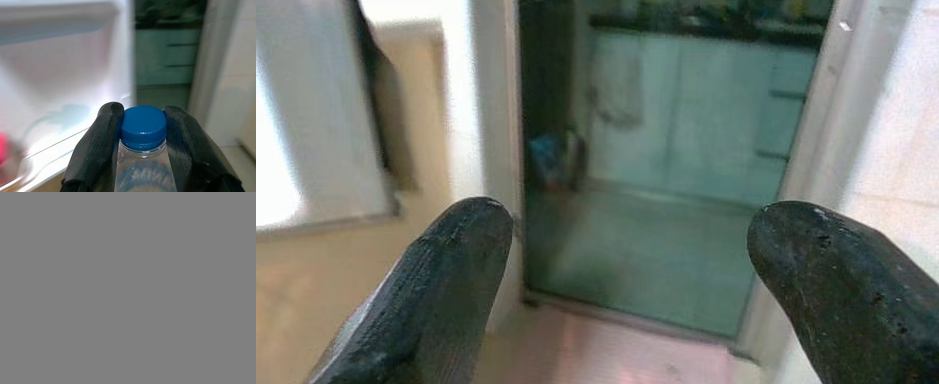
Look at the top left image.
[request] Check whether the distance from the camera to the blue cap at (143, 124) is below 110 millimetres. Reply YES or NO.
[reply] YES
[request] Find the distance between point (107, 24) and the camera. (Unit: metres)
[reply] 0.29
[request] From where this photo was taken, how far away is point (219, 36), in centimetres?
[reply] 83
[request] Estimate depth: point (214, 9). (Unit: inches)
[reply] 32
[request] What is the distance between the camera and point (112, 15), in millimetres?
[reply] 281
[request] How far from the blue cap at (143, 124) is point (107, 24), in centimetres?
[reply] 25
